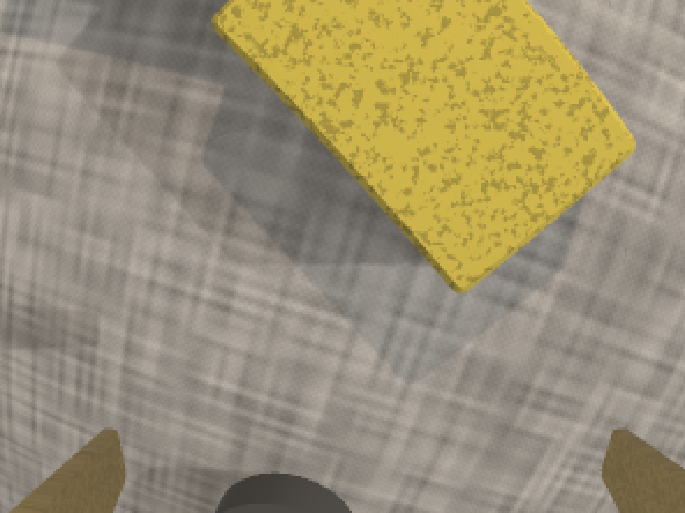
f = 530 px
How much distance separates the camera from the sponge at 426,79? Answer: 0.123 meters
Depth reading at the surface at 387,100? Answer: 0.125 meters
Measure the surface at 33,79 to the surface at 378,225, straight line. Answer: 0.136 meters
Camera distance of the surface at 378,225? Answer: 0.164 meters
How far away from the viewer does the surface at 116,306 sit? Answer: 0.180 meters
How far is it from the sponge at 426,79 over to the surface at 387,100? Answer: 0.011 meters
What's the distance from my viewpoint to the surface at 674,375? Answer: 0.164 meters
